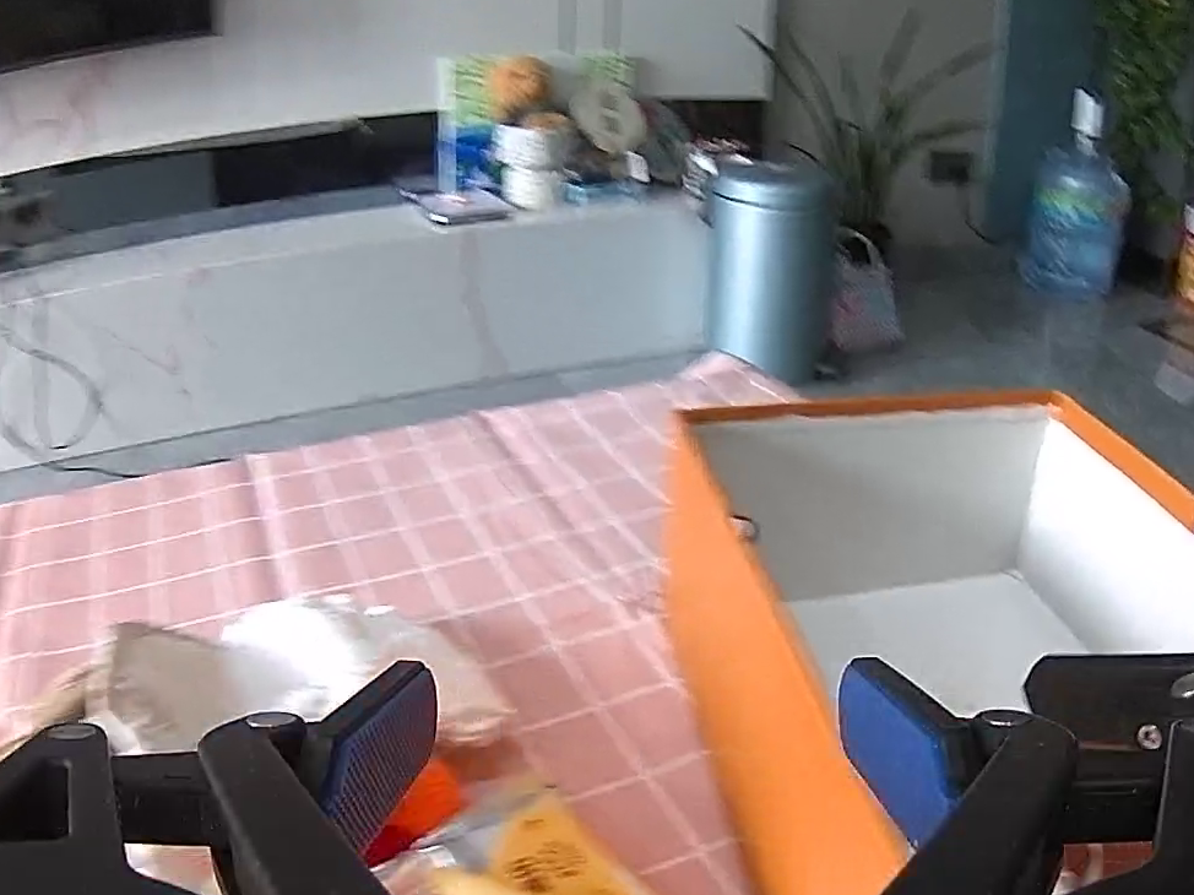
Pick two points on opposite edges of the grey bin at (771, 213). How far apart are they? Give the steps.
Real size ≈ 22.4 cm
Opposite edges: (711, 270), (832, 270)
Apparent size = 832 − 711 = 121 px
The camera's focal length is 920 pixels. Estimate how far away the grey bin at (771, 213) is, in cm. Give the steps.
Distance = focal length × real size ÷ apparent size = 920 × 22.4 ÷ 121 = 170.3 cm
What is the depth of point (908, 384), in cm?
175.7
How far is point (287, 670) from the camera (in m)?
0.35
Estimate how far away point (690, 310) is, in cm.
181.3
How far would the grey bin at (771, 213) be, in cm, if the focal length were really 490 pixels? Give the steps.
Distance = focal length × real size ÷ apparent size = 490 × 22.4 ÷ 121 = 90.7 cm
